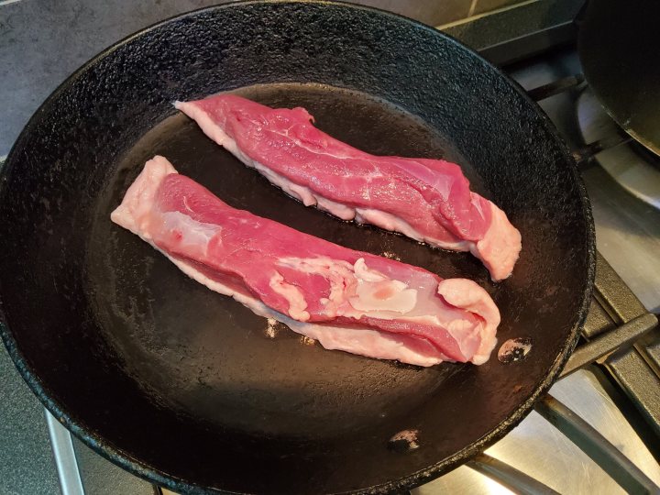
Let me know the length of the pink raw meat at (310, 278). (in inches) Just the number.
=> 6.9
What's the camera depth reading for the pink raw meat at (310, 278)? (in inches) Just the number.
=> 13.7
